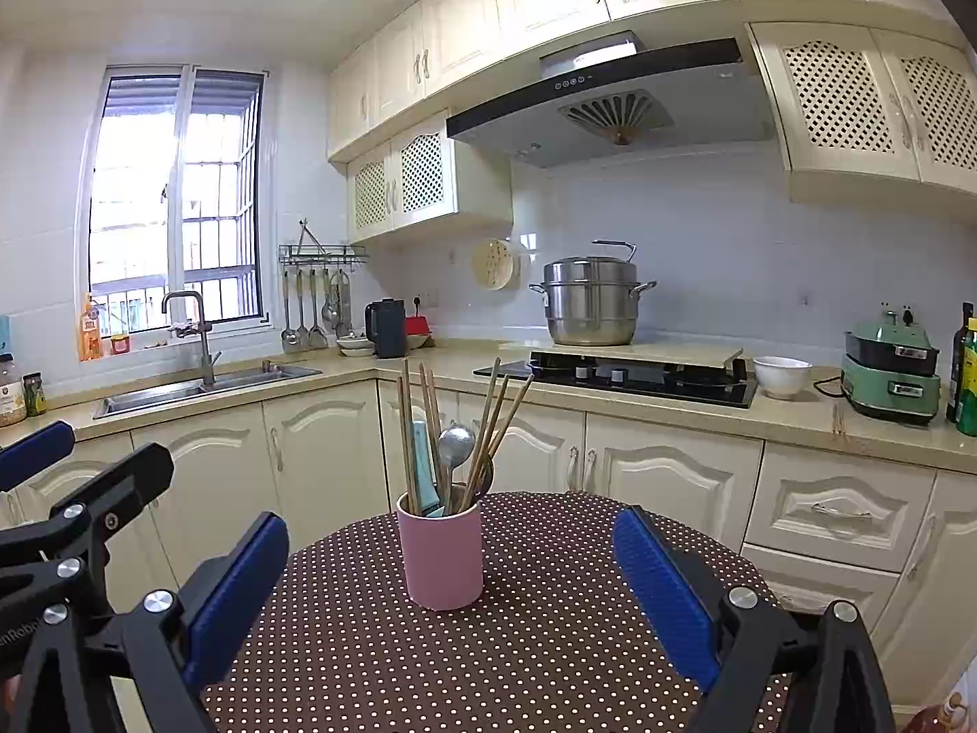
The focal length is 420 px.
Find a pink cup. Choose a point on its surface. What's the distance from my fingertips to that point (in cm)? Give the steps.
Where the fingertips would meet: at (454, 510), depth: about 12.9 cm
Pink cup: at (442, 551), depth: about 36.2 cm
Forward = object depth - fingertip depth = 36.2 - 12.9 = 23.3 cm
Right of the fingertips: about -0.9 cm
Down from the fingertips: about 10.4 cm
Total distance = sqrt(forward^2 + right^2 + down^2) = sqrt(23.3^2 + (-0.9)^2 + 10.4^2) = 25.5 cm
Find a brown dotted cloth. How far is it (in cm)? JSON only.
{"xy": [507, 725], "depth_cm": 23.2}
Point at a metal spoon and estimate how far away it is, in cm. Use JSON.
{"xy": [291, 342], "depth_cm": 175.7}
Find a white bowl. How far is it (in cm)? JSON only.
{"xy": [782, 379], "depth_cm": 69.0}
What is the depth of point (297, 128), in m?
1.608
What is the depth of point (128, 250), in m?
1.290
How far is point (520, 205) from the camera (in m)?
1.538
